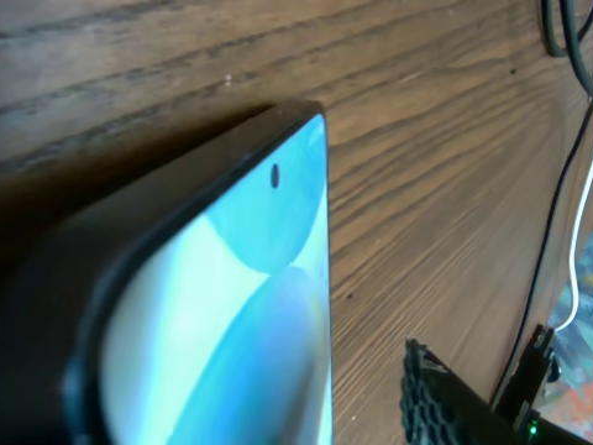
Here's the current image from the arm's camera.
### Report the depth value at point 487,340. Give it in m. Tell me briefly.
The depth is 0.290m.

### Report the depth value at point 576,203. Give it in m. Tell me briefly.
The depth is 0.430m.

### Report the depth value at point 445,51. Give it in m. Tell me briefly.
The depth is 0.131m.

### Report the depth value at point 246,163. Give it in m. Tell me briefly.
The depth is 0.059m.

